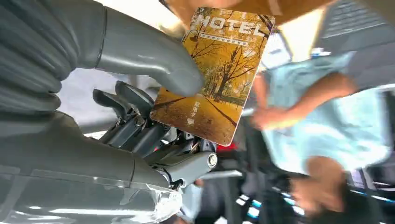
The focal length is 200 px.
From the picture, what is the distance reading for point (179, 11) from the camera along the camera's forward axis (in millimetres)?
258

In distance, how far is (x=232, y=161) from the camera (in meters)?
1.175

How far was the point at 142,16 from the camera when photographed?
0.379 m

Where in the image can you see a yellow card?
(217, 70)
